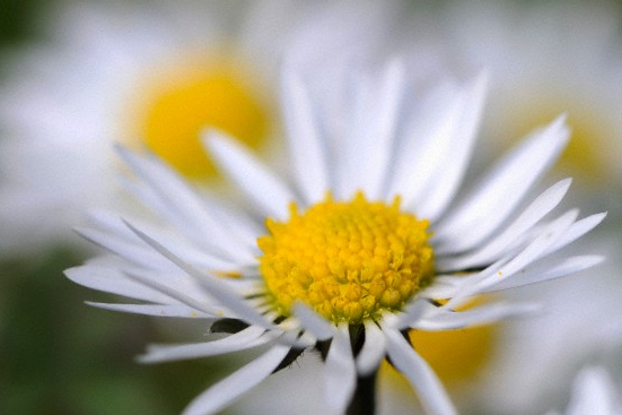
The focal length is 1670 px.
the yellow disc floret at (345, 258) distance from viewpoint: 3.1 in
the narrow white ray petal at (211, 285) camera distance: 2.6 in
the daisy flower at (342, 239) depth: 3.1 in
